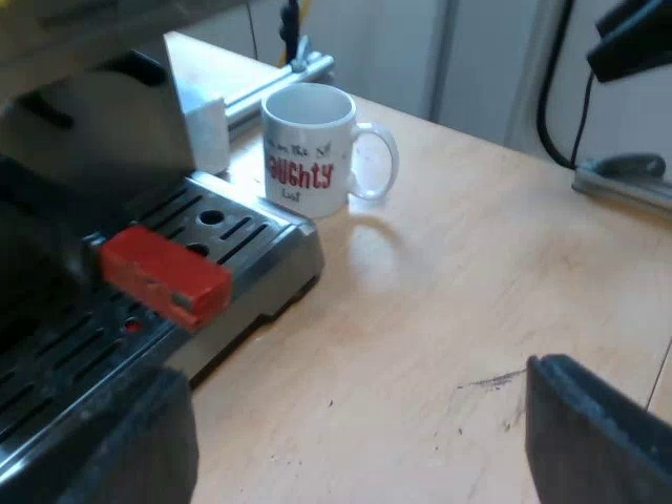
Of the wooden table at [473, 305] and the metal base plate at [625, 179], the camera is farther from the metal base plate.
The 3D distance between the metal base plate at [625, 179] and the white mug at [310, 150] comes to 31.1 cm.
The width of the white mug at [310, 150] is 11.6 cm.
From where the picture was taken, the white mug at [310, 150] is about 53.2 cm away.
